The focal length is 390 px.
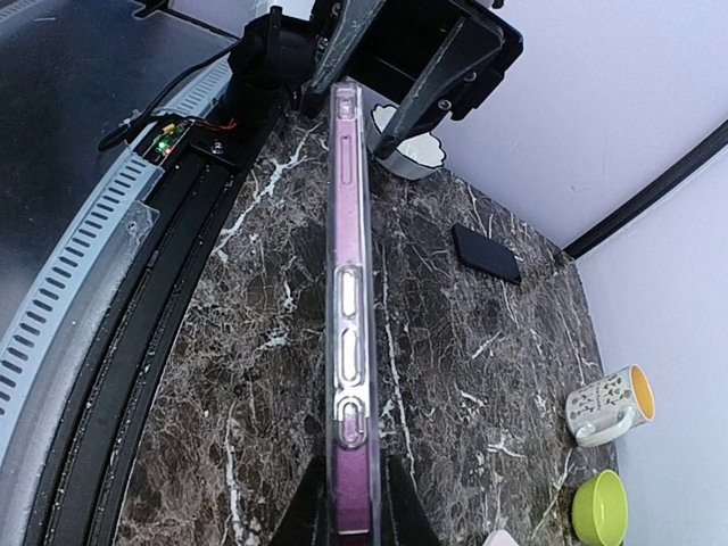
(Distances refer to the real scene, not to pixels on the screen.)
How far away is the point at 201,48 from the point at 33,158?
326 millimetres

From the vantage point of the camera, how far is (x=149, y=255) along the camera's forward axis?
0.998 ft

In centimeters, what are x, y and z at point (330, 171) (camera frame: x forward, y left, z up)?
(10.2, 0.6, 2.7)

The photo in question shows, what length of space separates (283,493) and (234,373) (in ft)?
0.336

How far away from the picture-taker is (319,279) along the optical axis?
1.283 feet

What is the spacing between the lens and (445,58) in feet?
0.440

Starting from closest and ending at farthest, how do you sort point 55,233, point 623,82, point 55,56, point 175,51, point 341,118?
point 341,118, point 55,233, point 55,56, point 175,51, point 623,82

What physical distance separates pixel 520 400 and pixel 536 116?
0.499 m

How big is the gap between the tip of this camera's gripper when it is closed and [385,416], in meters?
0.268

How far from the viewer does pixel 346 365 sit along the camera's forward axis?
78 millimetres

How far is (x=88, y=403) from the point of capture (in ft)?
0.730

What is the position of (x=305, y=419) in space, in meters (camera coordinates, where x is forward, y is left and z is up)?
(0.306, 0.039, -0.120)

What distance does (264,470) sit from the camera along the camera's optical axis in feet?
0.872

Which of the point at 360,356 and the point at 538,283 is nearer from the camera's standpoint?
the point at 360,356

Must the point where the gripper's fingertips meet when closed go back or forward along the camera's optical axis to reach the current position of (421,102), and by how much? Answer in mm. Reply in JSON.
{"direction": "forward", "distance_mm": 39}

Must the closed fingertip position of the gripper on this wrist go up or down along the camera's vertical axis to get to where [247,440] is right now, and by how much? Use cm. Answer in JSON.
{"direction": "down", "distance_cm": 7.6}

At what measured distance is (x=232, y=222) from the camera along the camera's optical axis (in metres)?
0.370

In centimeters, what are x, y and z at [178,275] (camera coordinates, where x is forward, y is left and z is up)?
(31.1, 15.0, -0.2)

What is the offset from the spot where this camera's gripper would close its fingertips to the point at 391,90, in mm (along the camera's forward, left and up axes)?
(97, -20, 149)

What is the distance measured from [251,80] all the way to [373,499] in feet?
1.402

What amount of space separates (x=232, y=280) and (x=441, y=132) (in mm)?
513

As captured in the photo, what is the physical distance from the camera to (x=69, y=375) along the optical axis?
0.222 metres

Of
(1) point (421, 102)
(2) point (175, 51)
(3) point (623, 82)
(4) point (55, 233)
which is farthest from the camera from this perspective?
(3) point (623, 82)

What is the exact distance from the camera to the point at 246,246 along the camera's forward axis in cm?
36.4

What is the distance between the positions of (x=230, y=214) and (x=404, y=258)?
0.217m

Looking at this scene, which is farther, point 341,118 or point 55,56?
point 55,56
